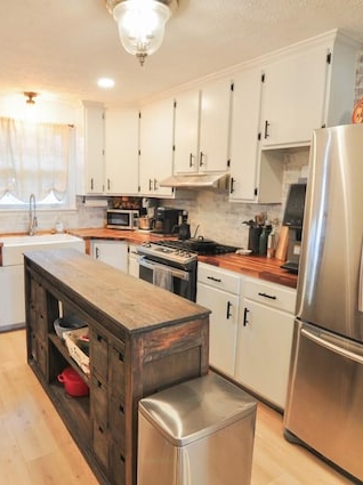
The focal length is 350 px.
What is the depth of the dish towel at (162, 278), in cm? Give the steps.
Edges: (164, 267), (164, 289)
Actual size ≈ 20.4 cm
Apparent size = 289 - 267 = 22 px
Depth = focal length · actual size / apparent size = 350 · 20.4 / 22 = 324.5 cm
